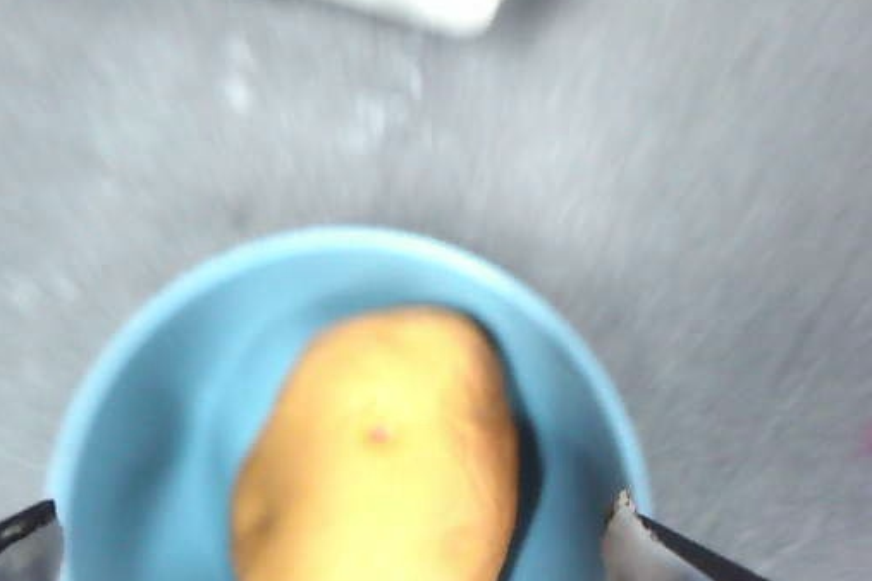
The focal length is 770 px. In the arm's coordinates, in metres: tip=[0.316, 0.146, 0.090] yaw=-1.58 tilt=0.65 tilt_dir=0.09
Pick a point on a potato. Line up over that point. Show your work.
Potato: at (375, 506)
Going straight down, the gripper lands at: (341, 531)
Gap right in the image ≈ 0.007 m
Gap up in the image ≈ 0.005 m
Image right, in the arm's axes = (cos(yaw), sin(yaw)) = (cos(-1.58), sin(-1.58)) = (-0.009, -1.000)
Image up, in the arm's axes = (-sin(yaw), cos(yaw)) = (1.000, -0.009)
Move = gap right × image right + gap up × image up = 0.007 × (-0.009, -1.000) + 0.005 × (1.000, -0.009) = (0.005, -0.007) m
Target = tip + move = (0.316, 0.146) + (0.005, -0.007) = (0.321, 0.139) m
Distance to move = √(0.005² + (-0.007)²) = 0.009 m
Already lined up (within 0.02 m)? 0.009 < 0.02, so yes
